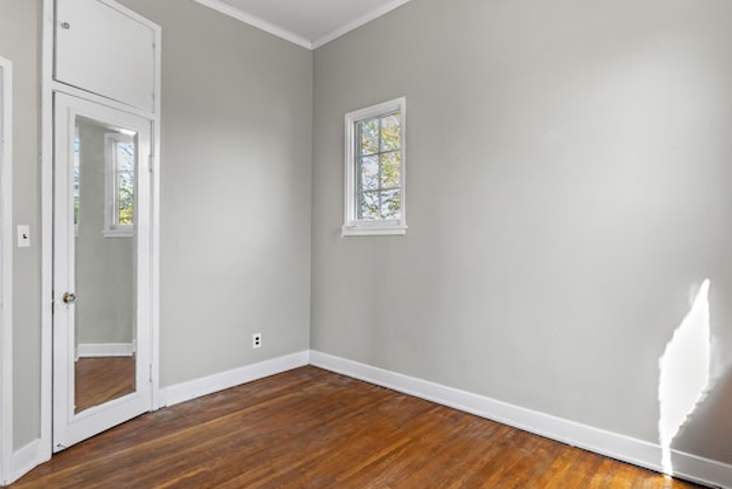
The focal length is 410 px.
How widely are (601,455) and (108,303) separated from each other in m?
3.33

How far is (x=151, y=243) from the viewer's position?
10.4 feet

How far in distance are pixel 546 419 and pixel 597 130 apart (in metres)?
1.85

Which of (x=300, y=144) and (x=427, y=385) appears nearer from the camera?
(x=427, y=385)

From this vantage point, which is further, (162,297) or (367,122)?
(367,122)

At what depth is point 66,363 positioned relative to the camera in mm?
2615

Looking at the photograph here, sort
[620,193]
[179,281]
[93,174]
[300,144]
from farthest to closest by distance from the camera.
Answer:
[300,144], [179,281], [93,174], [620,193]

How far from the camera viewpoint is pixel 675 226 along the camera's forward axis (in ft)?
7.08

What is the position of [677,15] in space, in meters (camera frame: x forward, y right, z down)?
(2.16, 1.67, -1.22)

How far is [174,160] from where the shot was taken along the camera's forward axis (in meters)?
3.33

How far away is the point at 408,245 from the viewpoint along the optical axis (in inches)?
136

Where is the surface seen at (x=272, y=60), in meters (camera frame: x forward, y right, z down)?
(4.01, -0.86, -1.72)

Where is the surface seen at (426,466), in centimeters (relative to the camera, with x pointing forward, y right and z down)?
(231, 35, 127)

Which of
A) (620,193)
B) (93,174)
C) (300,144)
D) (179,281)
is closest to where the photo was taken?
(620,193)

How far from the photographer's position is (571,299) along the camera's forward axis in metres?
2.53

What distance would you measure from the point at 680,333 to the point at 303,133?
11.6ft

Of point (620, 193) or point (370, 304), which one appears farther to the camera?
point (370, 304)

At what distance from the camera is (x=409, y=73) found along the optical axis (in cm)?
345

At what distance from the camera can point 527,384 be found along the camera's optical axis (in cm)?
272

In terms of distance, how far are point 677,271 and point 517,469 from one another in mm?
1394

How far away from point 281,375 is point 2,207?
96.9 inches

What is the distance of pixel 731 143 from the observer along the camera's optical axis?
2.00 meters

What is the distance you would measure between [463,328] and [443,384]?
0.49 metres
